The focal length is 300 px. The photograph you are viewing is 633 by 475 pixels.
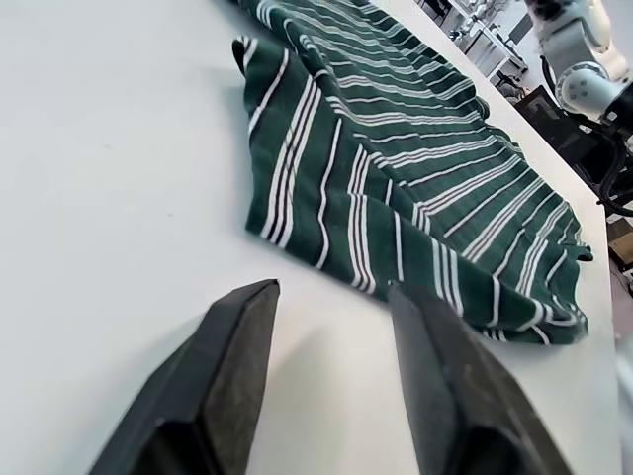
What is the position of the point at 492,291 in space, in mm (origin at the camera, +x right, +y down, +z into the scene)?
(99, 20, 176)

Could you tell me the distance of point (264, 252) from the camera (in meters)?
0.128

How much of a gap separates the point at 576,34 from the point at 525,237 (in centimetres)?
24.7

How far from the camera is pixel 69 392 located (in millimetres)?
77

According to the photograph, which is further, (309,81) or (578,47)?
(578,47)

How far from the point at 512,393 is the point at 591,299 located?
322mm

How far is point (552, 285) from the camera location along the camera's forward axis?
252mm

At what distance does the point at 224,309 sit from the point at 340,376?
6.6 centimetres

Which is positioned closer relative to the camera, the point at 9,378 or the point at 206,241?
the point at 9,378

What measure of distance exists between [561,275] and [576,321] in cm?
6.7

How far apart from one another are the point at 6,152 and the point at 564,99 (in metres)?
0.495

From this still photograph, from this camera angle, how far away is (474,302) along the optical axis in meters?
0.175

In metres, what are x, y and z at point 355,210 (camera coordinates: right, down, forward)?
(0.017, -0.026, 0.163)

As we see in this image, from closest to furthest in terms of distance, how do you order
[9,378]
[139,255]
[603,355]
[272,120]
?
[9,378]
[139,255]
[272,120]
[603,355]

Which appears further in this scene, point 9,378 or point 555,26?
point 555,26

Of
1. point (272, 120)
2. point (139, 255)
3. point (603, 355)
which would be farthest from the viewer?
point (603, 355)

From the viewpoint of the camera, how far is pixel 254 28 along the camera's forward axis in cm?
21.6

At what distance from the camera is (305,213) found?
0.474ft

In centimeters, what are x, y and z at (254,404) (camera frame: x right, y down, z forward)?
(-1.8, 3.8, 7.7)

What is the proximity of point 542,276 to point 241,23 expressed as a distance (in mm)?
303

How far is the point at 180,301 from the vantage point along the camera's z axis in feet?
0.332

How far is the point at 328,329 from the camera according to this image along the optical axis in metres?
0.126

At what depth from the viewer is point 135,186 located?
112 mm
